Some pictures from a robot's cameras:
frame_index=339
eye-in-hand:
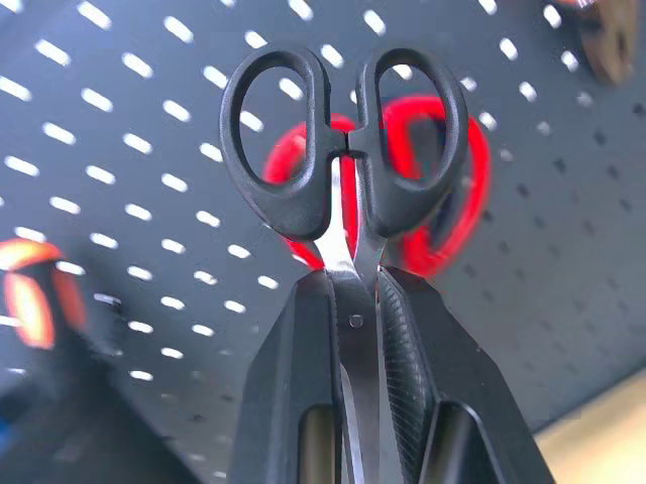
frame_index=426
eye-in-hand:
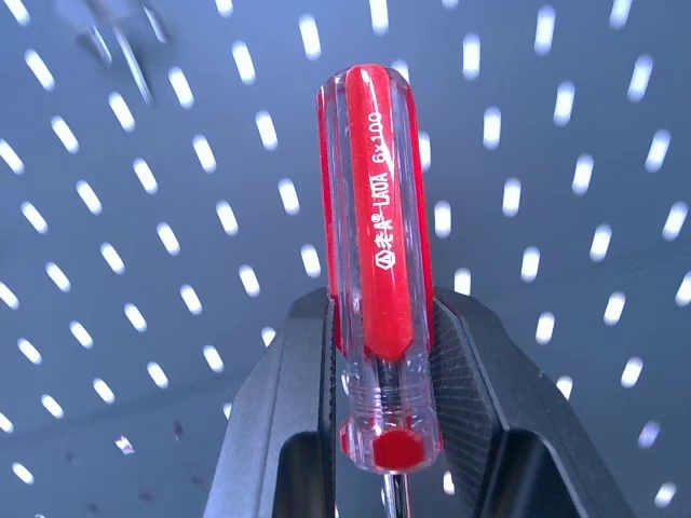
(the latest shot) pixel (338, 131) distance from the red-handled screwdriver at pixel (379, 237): 1.0 inches
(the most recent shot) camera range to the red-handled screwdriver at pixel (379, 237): 3.3 inches
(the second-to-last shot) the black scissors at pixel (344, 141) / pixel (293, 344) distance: 1.7 inches
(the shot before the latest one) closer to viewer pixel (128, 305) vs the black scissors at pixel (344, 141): The black scissors at pixel (344, 141)
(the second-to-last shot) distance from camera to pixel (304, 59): 3.3 inches
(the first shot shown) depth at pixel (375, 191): 3.2 inches
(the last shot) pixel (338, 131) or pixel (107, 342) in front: Pixel (338, 131)
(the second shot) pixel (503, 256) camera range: 5.3 inches
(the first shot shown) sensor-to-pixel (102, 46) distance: 5.9 inches
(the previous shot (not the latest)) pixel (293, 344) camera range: 2.4 inches
